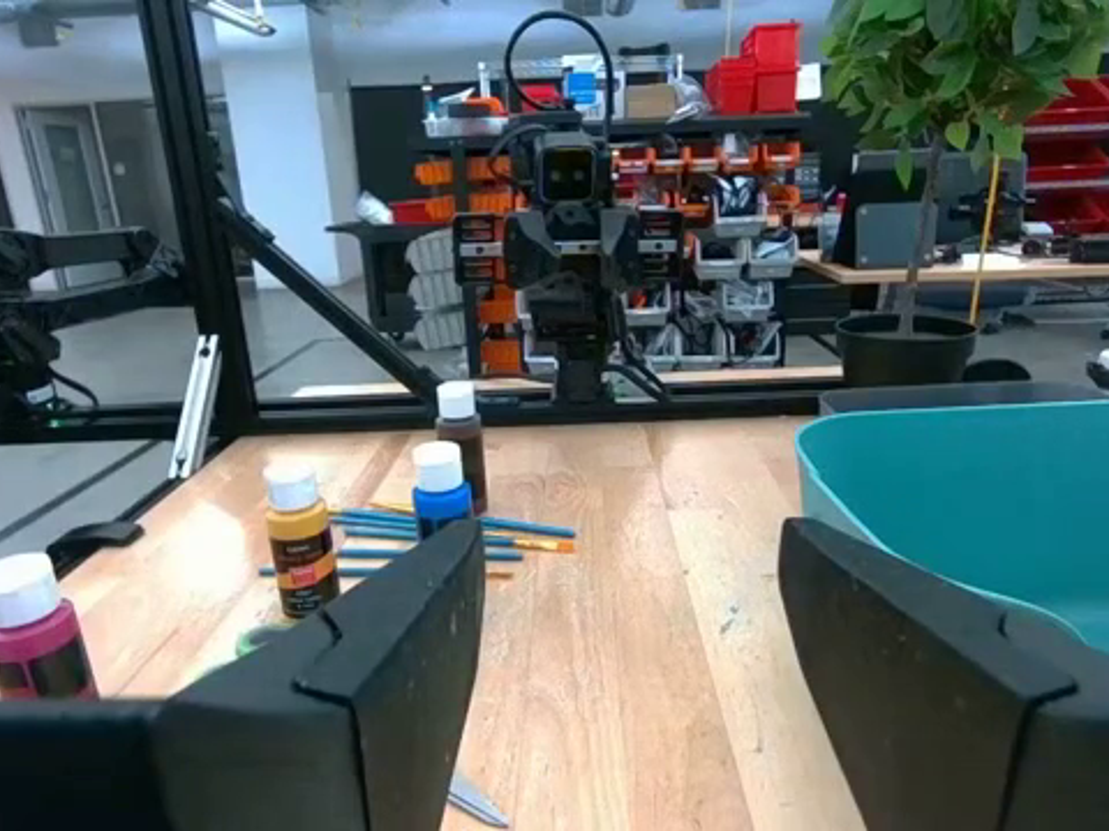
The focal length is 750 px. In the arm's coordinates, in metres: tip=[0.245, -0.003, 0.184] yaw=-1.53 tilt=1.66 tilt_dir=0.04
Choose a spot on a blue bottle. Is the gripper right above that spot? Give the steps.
Blue bottle: pixel (444, 495)
Spot straight below the gripper: below the image
Error right in the image ≈ -0.079 m
Error up in the image ≈ 0.294 m
Image right, in the arm's axes = (cos(yaw), sin(yaw)) = (cos(-1.53), sin(-1.53)) = (0.041, -0.999)
Image up, in the arm's axes = (-sin(yaw), cos(yaw)) = (0.999, 0.041)
Move = error right × image right + error up × image up = -0.079 × (0.041, -0.999) + 0.294 × (0.999, 0.041) = (0.290, 0.091) m
Target = tip + move = (0.245, -0.003) + (0.290, 0.091) = (0.535, 0.088) m
Length of the move = √(0.290² + 0.091²) = 0.304 m
Lined up (within 0.02 m)? 0.304 ≥ 0.02, so no
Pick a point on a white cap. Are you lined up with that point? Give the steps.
White cap: pixel (17, 587)
Spot straight below the gripper: below the image
Error right in the image ≈ -0.201 m
Error up in the image ≈ 0.130 m
Image right, in the arm's axes = (cos(yaw), sin(yaw)) = (cos(-1.53), sin(-1.53)) = (0.041, -0.999)
Image up, in the arm's axes = (-sin(yaw), cos(yaw)) = (0.999, 0.041)
Move = error right × image right + error up × image up = -0.201 × (0.041, -0.999) + 0.130 × (0.999, 0.041) = (0.122, 0.206) m
Target = tip + move = (0.245, -0.003) + (0.122, 0.206) = (0.367, 0.203) m
Length of the move = √(0.122² + 0.206²) = 0.239 m
Lined up (within 0.02 m)? 0.239 ≥ 0.02, so no
